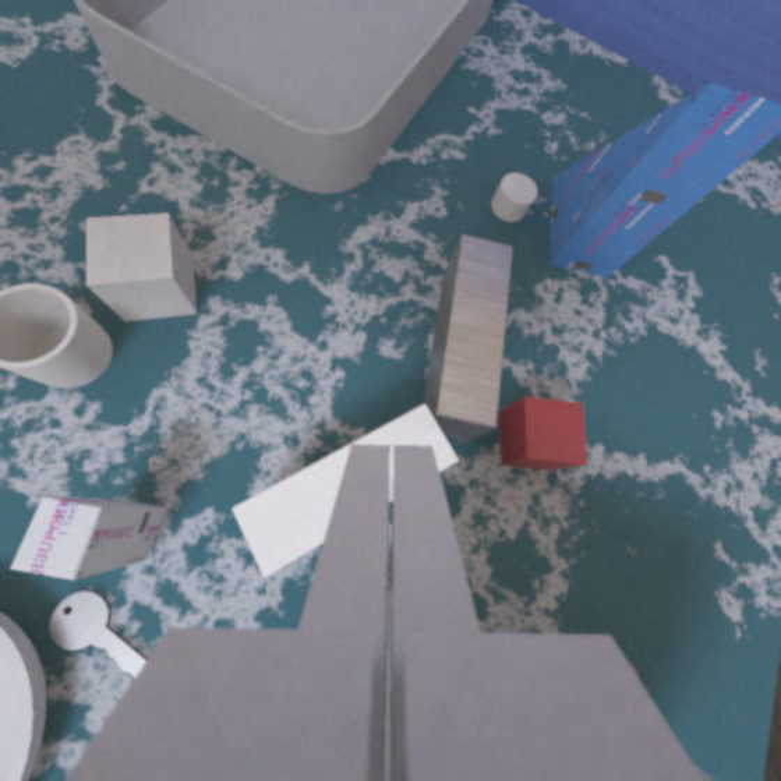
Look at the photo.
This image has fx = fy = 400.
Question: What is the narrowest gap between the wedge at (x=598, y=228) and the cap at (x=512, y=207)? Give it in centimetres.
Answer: 2.1

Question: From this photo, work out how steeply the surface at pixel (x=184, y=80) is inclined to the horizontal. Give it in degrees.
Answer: 90

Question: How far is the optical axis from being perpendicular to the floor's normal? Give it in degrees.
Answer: 71

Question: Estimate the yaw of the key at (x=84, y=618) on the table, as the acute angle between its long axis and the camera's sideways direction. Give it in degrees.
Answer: 27

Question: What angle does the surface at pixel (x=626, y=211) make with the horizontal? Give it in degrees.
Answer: 90

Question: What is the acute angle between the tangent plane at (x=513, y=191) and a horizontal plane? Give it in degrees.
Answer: 1

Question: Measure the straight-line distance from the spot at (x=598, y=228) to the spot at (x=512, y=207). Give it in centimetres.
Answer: 6.3

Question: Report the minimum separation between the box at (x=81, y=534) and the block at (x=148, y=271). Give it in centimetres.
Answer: 10.5

